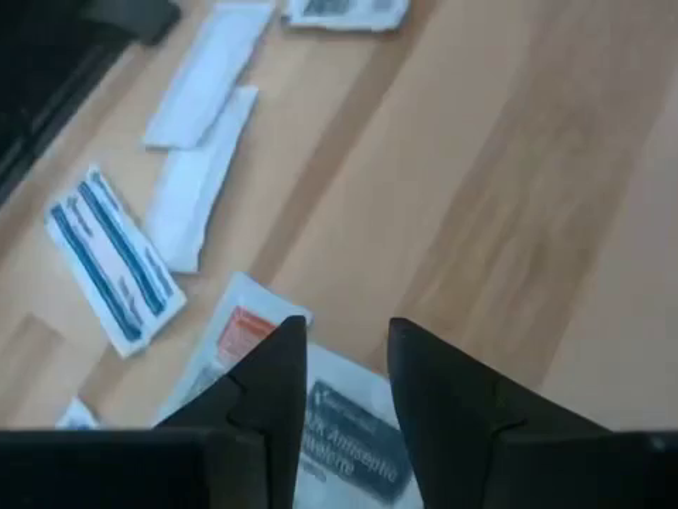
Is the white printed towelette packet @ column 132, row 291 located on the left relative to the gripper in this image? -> Yes
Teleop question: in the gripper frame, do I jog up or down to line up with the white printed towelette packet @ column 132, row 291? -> Down
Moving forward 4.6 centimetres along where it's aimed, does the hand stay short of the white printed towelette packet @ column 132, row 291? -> Yes
